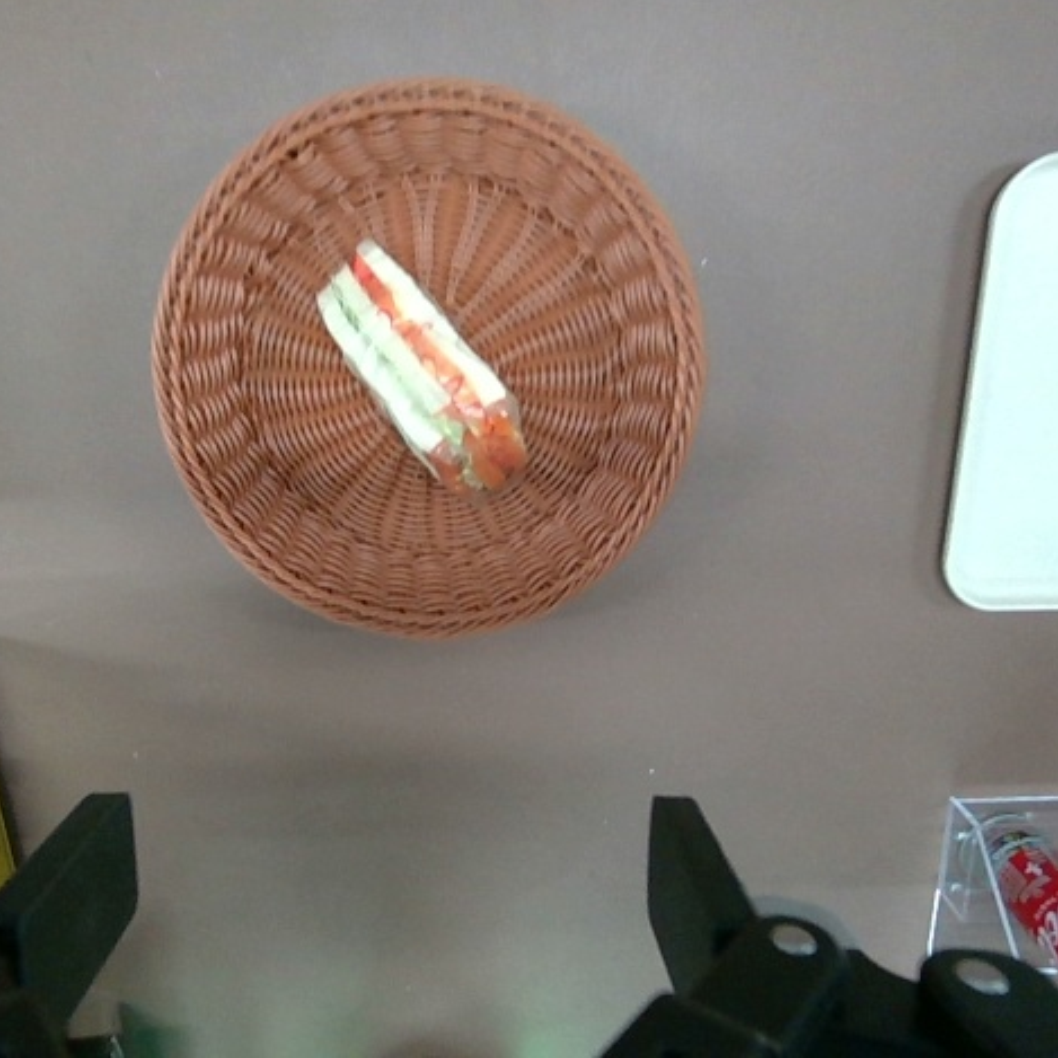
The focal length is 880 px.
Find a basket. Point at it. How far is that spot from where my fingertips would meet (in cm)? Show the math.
Where the fingertips would meet: pixel (399, 808), depth ≈ 16.3 cm
Basket: pixel (490, 195), depth ≈ 48.1 cm
Forward = object depth − fingertip depth = 48.1 − 16.3 = 31.8 cm
Right of the fingertips ≈ 2.7 cm
Down from the fingertips ≈ -23.6 cm
Distance = √(forward² + right² + down²) = √(31.8² + 2.7² + (-23.6)²) = 39.7 cm
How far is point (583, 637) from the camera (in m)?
0.561
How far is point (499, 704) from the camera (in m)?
0.575
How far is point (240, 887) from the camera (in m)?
0.618
